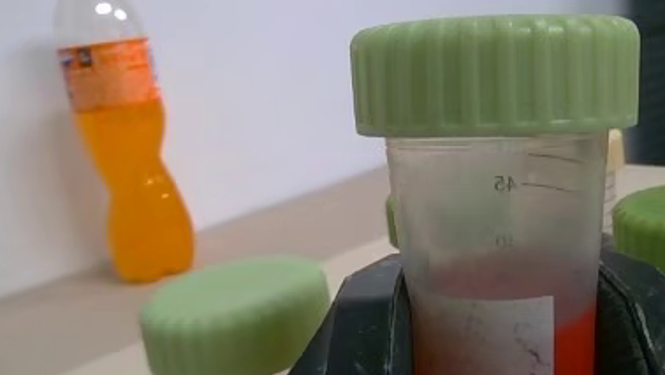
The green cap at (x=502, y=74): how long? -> Around 3.0 centimeters.
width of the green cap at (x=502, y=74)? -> Around 1.1 centimeters.
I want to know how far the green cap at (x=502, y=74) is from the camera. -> Around 6.7 centimeters.
